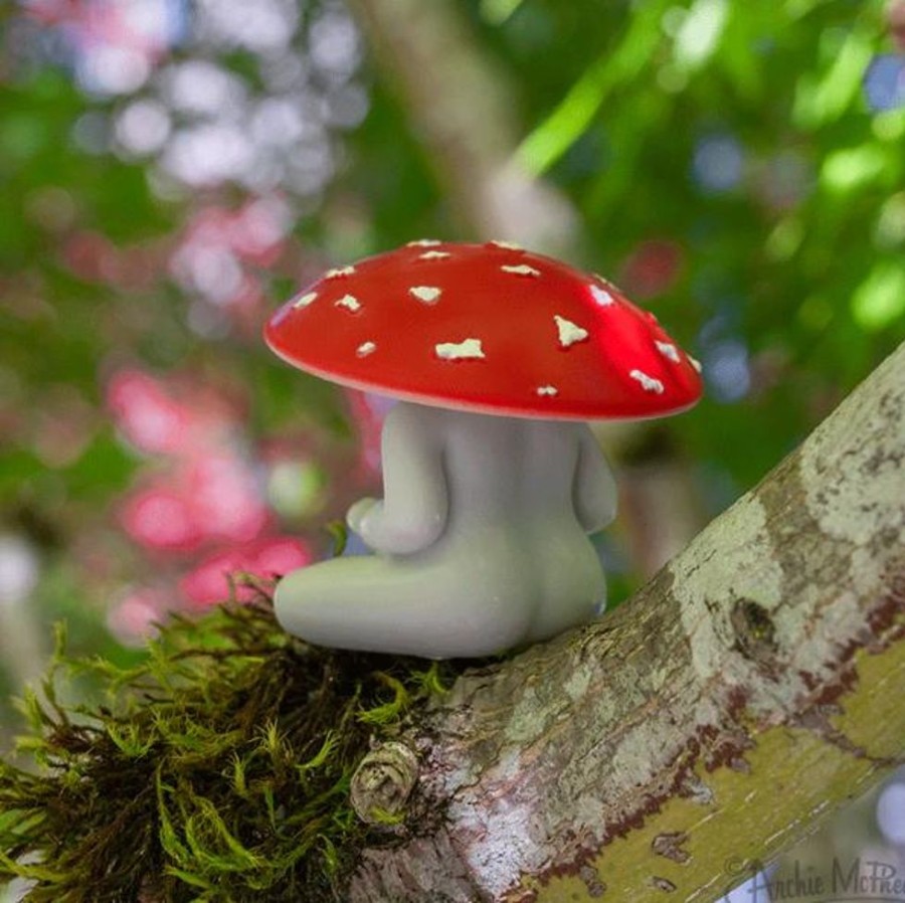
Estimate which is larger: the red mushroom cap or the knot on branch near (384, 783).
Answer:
The red mushroom cap.
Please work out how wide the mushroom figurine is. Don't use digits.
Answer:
Nine centimetres.
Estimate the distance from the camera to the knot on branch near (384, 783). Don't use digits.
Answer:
Thirty-nine centimetres.
